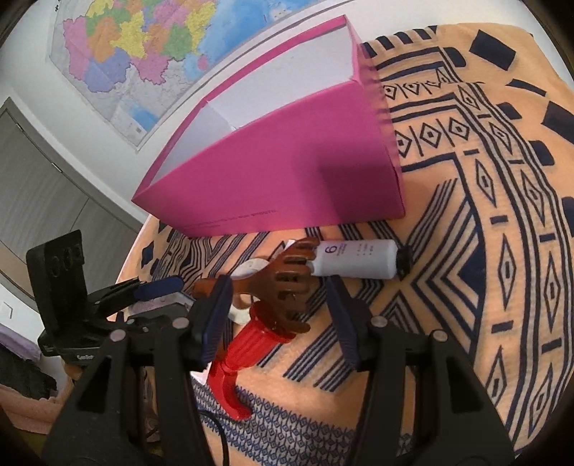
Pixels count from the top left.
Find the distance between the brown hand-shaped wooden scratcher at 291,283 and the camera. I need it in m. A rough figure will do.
approximately 0.13 m
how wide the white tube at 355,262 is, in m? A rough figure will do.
approximately 0.02 m
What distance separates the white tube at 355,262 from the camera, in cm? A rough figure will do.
approximately 13 cm
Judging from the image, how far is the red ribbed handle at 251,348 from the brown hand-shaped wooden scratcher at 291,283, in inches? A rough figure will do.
approximately 2 in
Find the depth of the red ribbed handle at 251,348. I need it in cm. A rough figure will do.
approximately 13 cm
